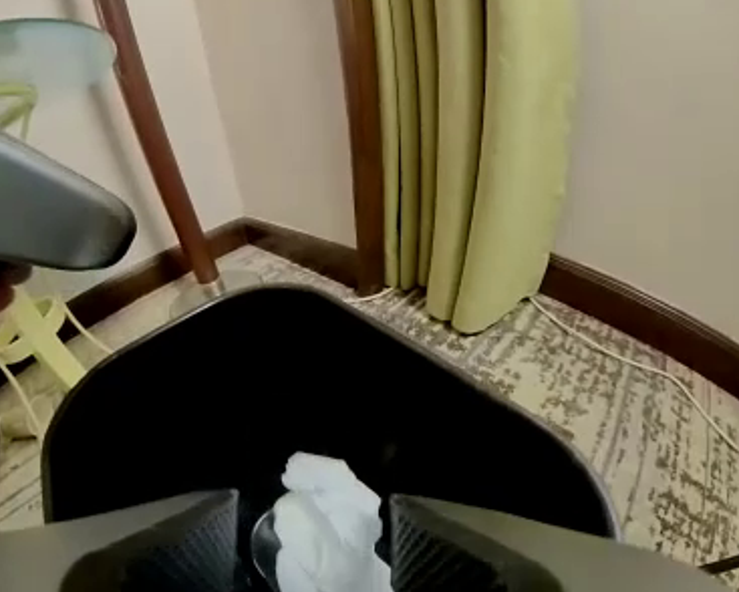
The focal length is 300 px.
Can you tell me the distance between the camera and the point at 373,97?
535mm

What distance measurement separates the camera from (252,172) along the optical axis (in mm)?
883

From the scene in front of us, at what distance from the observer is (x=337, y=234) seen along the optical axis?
2.521 feet

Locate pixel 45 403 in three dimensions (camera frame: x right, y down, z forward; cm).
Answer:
(-75.5, 22.9, 43.7)

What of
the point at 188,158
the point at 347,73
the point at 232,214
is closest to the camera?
the point at 347,73

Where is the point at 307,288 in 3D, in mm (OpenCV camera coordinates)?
(-45, -6, 217)

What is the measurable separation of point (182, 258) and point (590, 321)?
3.887 ft

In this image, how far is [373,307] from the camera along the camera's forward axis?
0.72 meters

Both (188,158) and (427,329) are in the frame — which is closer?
(427,329)

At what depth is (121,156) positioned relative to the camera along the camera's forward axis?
2.197 ft

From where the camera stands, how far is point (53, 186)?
0.05m

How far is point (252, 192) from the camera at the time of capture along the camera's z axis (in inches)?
36.98

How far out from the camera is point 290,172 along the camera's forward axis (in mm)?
771

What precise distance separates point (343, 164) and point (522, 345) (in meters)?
0.53

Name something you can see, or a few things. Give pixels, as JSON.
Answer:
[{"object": "crumpled tissue", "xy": [335, 586]}, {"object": "carpet", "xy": [639, 407]}, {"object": "black trash bin", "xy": [156, 407]}]

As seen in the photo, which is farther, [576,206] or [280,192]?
[280,192]

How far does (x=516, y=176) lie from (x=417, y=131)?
0.22 meters

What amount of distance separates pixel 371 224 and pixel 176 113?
2.302ft
